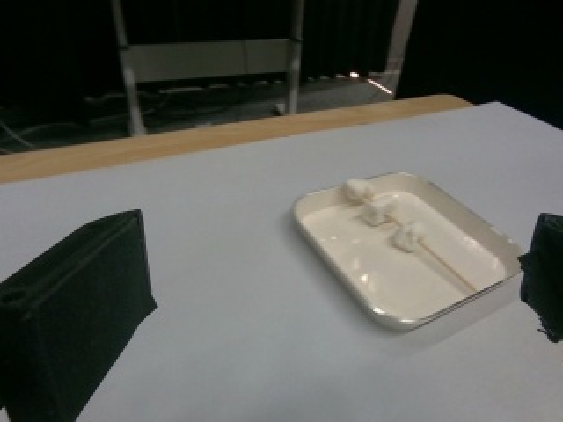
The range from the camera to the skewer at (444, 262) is 30.1cm.
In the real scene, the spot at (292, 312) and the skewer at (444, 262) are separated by 13.3cm, point to point.
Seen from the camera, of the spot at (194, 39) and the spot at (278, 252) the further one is the spot at (194, 39).
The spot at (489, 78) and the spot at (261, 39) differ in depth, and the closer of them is the spot at (489, 78).
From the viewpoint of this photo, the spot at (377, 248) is 31.4cm away.
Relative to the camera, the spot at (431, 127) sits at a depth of 51.7cm.
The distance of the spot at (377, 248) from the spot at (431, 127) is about 28.2cm.
